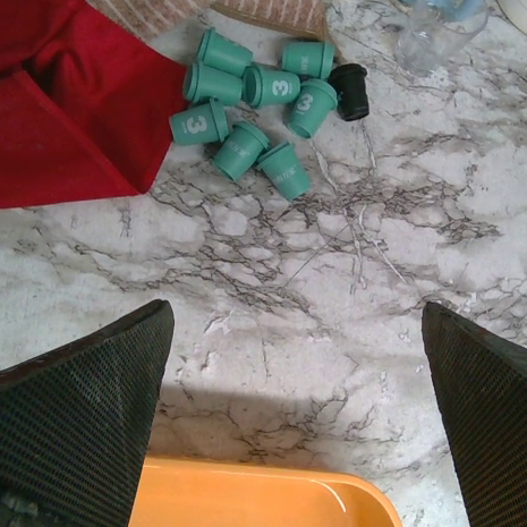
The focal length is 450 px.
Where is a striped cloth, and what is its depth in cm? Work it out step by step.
Pixel: (147, 8)
Opposite edges: (100, 11), (323, 11)
Size in pixels = 323 - 100 = 223 px
Physical size ≈ 19.2 cm
Depth = focal length * physical size / size in pixels = 450 * 19.2 / 223 = 38.7 cm
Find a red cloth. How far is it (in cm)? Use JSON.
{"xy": [59, 133], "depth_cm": 30.1}
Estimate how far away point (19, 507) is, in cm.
7.4
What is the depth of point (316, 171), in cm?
39.0
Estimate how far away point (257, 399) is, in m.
0.339
